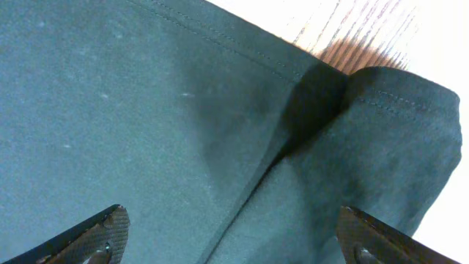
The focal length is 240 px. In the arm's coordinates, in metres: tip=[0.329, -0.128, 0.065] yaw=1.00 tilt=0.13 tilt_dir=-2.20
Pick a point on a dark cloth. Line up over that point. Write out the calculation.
Dark cloth: at (176, 118)
Where the gripper would land: (246, 139)
Offset right in the image ≈ -0.049 m
Offset up in the image ≈ 0.013 m
Image right, in the arm's axes = (cos(yaw), sin(yaw)) = (cos(1.00), sin(1.00)) = (0.540, 0.841)
Image up, in the arm's axes = (-sin(yaw), cos(yaw)) = (-0.841, 0.540)
Move = offset right × image right + offset up × image up = -0.049 × (0.540, 0.841) + 0.013 × (-0.841, 0.540) = (-0.037, -0.034) m
Target = tip + move = (0.329, -0.128) + (-0.037, -0.034) = (0.292, -0.162) m
Length of the move = √((-0.037)² + (-0.034)²) = 0.050 m
Lined up before the move (within 0.02 m)? 0.050 ≥ 0.02, so no
